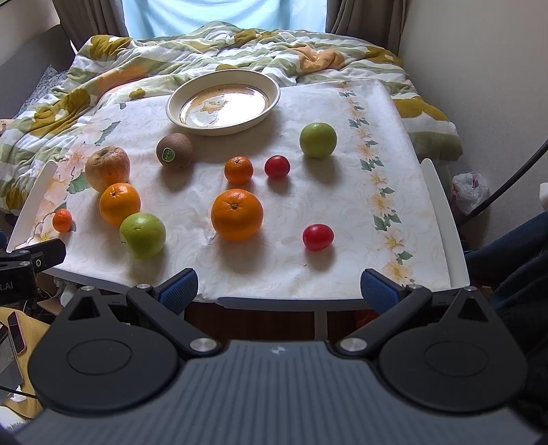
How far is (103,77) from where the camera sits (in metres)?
0.78

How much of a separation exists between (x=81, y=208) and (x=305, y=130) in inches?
14.09

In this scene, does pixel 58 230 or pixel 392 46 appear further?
pixel 392 46

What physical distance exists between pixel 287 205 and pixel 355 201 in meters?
0.09

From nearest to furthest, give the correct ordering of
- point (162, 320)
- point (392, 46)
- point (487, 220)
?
1. point (162, 320)
2. point (487, 220)
3. point (392, 46)

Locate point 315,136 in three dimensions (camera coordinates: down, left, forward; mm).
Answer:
(-98, -50, 328)

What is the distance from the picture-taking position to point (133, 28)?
116.3 centimetres

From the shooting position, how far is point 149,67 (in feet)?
2.74

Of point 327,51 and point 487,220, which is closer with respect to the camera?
point 487,220

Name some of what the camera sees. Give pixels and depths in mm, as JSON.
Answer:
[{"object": "orange", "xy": [237, 214], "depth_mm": 259}, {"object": "dish", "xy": [223, 104], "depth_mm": 423}]

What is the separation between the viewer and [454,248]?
24.7 centimetres

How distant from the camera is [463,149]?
29.40 inches

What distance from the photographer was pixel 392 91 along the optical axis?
79.3 cm

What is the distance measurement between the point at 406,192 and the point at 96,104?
3.757 feet

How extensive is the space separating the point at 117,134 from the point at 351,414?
0.52m

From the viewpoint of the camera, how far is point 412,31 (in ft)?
3.05

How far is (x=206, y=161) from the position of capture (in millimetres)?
354

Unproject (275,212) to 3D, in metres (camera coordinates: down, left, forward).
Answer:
(0.002, 0.002, 0.309)
